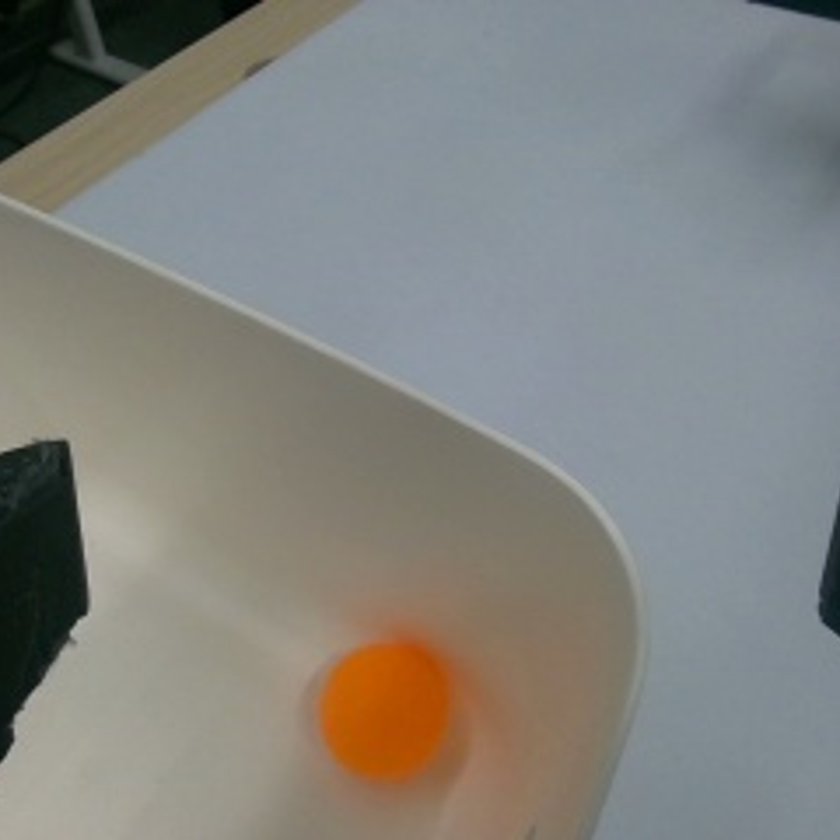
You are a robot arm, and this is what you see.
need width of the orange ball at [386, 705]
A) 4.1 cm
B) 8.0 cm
A)

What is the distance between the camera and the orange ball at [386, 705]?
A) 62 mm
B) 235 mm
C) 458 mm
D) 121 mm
B)

